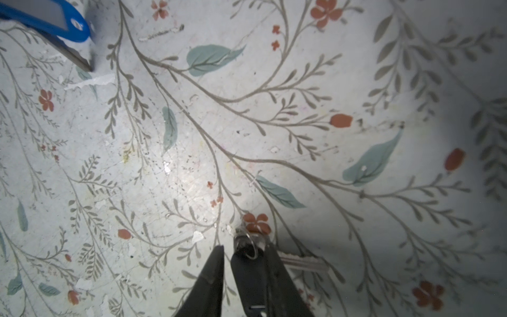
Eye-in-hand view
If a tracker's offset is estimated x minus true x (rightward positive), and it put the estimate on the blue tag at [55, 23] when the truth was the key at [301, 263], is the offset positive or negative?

negative

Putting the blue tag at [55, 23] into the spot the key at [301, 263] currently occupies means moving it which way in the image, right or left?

right

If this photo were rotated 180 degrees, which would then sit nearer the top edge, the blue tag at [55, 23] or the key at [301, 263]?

the key

